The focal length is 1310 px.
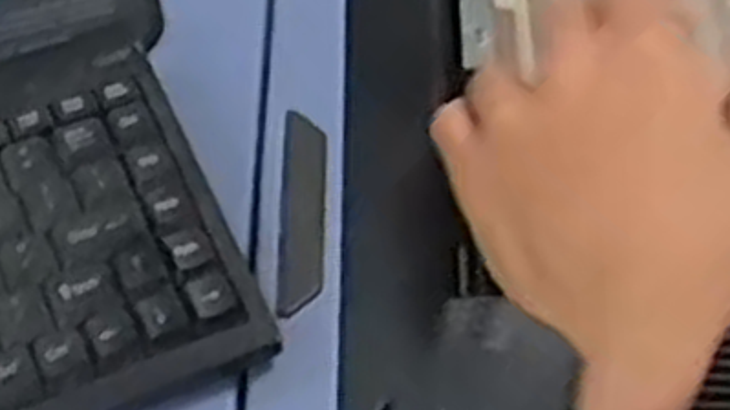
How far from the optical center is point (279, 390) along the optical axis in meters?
0.425

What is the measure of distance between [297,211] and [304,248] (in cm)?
1.6

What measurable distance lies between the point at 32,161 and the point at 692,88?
0.217 m

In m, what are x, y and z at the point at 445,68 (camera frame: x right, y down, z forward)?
(0.030, -0.052, 0.508)

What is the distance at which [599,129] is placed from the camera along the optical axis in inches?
15.57

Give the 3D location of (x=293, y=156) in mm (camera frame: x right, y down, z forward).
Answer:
(-26, -18, 482)

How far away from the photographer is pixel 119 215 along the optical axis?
1.434 feet

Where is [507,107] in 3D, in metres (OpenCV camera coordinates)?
(0.045, -0.031, 0.425)

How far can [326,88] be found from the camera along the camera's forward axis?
0.500 metres

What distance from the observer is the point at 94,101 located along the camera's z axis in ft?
1.515

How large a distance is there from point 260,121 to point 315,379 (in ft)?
0.366

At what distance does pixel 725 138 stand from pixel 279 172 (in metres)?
0.155

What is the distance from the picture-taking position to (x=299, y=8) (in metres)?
0.525

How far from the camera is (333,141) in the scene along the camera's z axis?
1.596 ft

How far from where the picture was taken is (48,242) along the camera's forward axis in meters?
0.430

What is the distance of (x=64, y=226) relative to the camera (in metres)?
0.434

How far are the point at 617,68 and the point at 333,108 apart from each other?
0.404 feet
